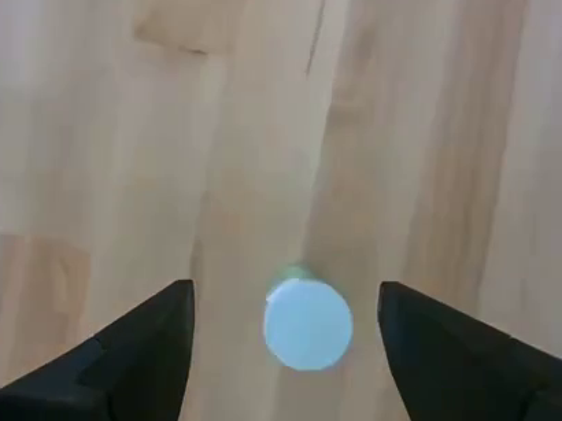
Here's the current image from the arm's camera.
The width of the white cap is 2.8 centimetres.
